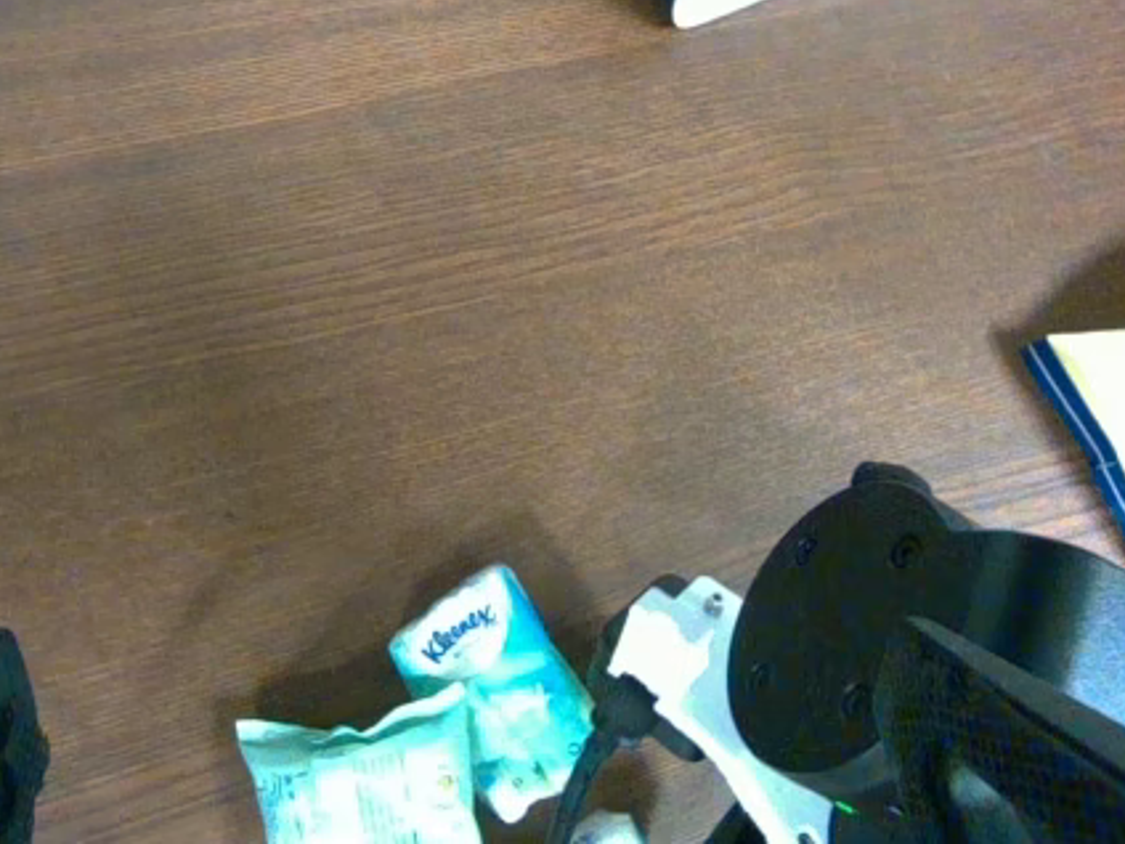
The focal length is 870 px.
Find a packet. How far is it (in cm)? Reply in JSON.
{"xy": [367, 786], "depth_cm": 29.1}
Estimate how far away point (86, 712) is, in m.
0.315
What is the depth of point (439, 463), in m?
0.352
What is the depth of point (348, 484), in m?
0.346
